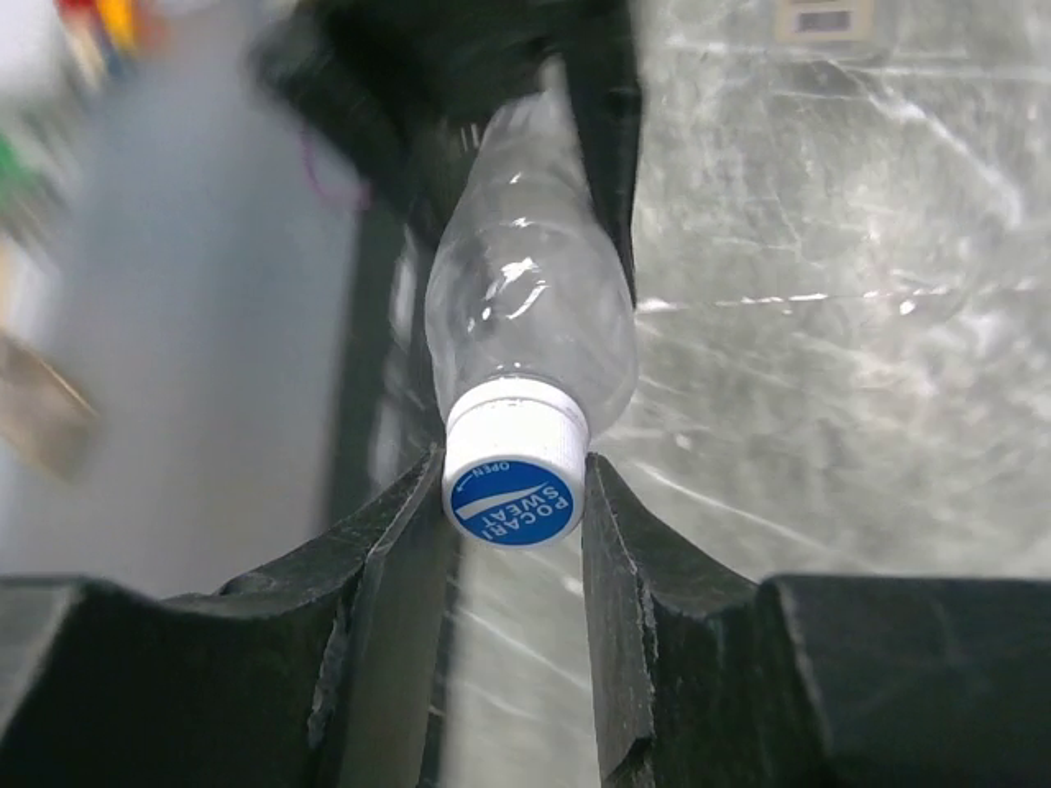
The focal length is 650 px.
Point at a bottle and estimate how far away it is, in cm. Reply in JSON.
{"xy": [531, 320], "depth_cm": 15.0}
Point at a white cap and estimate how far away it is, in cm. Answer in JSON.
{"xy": [516, 430], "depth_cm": 12.8}
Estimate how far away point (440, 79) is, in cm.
19.0
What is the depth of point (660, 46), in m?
0.450
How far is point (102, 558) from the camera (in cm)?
52.3
